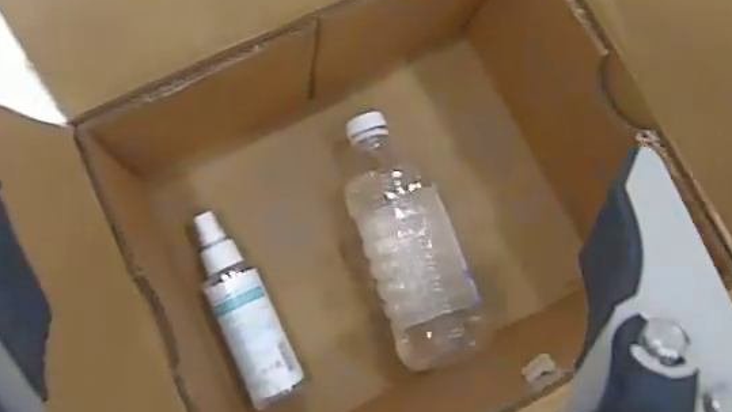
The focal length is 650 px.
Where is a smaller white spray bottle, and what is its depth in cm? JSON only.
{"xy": [250, 309], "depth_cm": 44.8}
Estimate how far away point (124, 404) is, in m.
0.257
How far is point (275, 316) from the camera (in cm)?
48.1
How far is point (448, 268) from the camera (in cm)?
45.9
